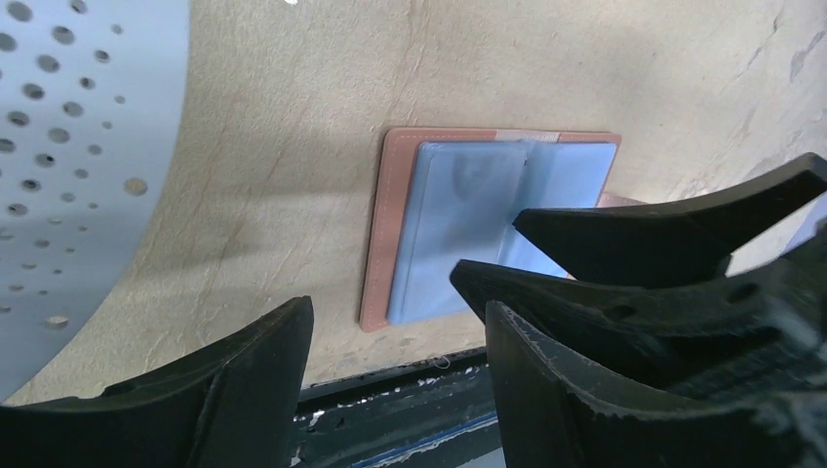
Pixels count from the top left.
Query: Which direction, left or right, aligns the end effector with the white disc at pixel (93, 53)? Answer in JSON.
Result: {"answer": "left"}
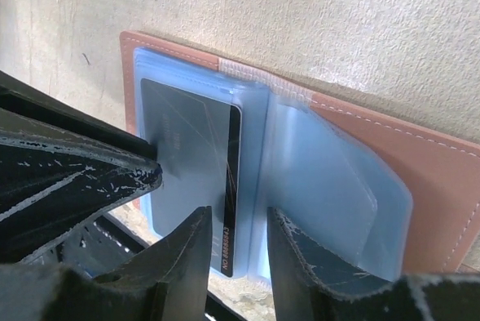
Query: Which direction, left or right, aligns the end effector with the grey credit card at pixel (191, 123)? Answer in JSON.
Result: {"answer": "left"}
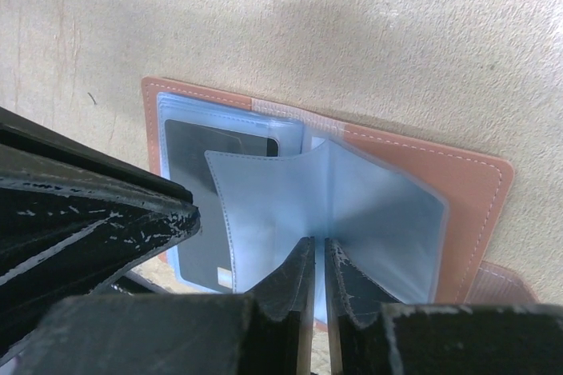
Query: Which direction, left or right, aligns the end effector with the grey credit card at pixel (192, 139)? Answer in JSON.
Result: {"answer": "left"}
